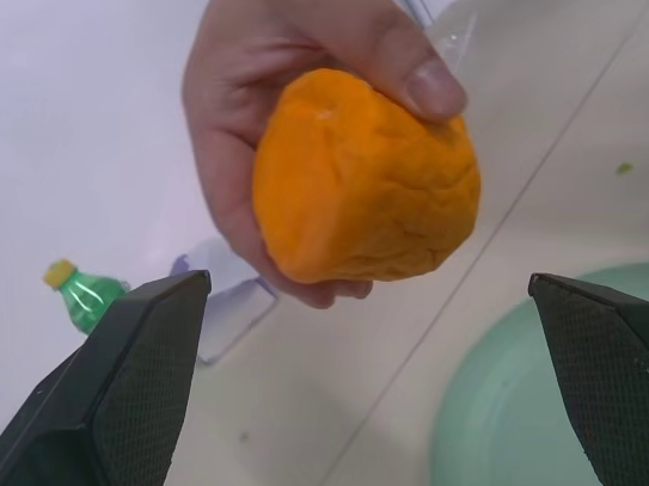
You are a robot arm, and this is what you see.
Q: Tell me if the fruit at (x=363, y=182) is farther away than the spot at pixel (x=203, y=99). Answer yes or no.
A: no
Q: How far apart, point to point, are the fruit at (x=363, y=182) and the spot at pixel (x=203, y=99), in mm? Tell me briefly.
A: It's about 90 millimetres.
Q: Calculate the distance from the spot at pixel (x=632, y=178) to the spot at pixel (x=455, y=223). In mm, please. Tell me briefly.
A: Roughly 262 millimetres.
Q: Find the depth of the spot at pixel (x=455, y=223). In mm, please. Tell me briefly.
A: I'd estimate 121 millimetres.
